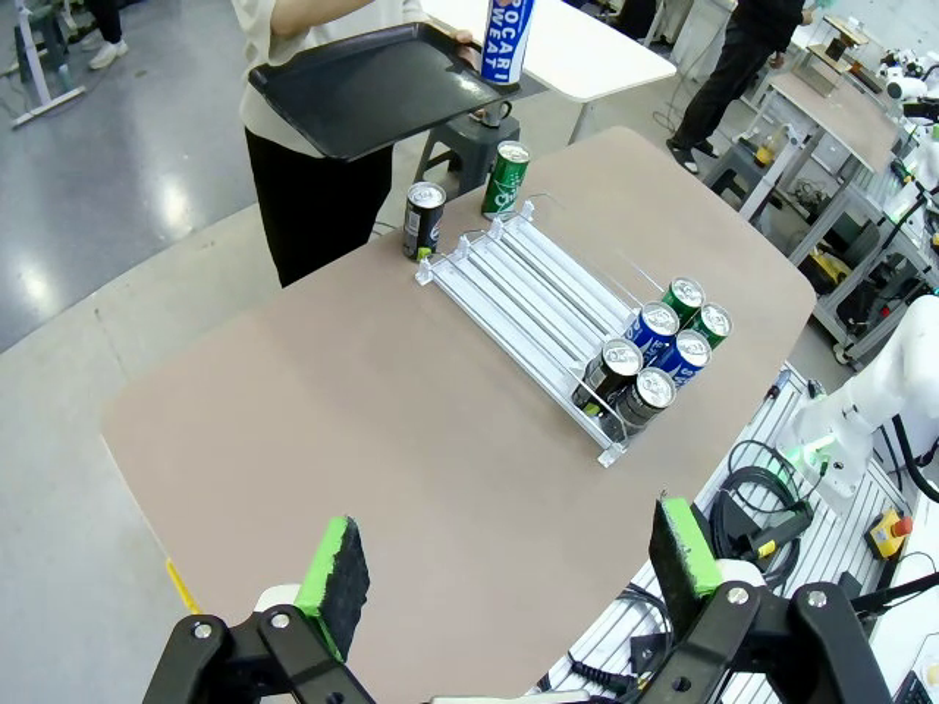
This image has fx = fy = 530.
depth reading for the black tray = 73.2cm.
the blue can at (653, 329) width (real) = 6.1cm.
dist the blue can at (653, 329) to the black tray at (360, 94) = 54.7cm.
